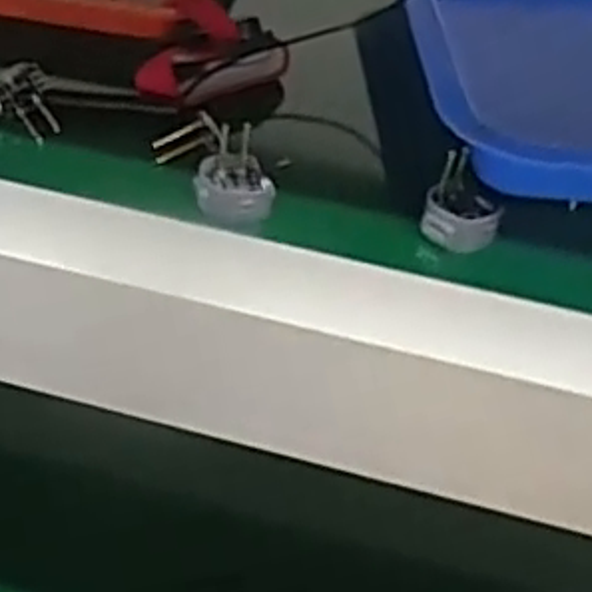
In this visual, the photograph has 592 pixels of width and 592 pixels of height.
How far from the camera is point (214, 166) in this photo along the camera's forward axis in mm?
408

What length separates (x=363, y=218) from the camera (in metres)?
0.42

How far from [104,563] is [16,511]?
0.250 ft

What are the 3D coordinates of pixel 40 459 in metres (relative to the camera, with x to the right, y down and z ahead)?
(-0.185, 0.119, 0.796)

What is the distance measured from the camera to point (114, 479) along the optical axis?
2.671 feet

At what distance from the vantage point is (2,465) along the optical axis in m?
0.78

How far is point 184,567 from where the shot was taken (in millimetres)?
825

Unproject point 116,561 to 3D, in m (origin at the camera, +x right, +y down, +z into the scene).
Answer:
(-0.132, 0.195, 0.812)

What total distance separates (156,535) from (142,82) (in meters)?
0.46

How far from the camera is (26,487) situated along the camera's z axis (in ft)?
2.60

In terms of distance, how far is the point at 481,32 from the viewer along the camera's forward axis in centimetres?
60.2

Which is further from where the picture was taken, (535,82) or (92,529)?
(92,529)

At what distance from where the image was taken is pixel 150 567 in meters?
0.82

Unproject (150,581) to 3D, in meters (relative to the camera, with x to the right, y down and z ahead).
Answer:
(-0.108, 0.211, 0.818)

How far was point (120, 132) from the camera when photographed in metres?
0.43

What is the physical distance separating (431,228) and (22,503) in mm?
489

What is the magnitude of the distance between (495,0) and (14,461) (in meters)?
0.45

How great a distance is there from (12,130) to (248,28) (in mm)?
110

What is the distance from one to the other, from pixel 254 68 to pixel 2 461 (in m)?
0.42
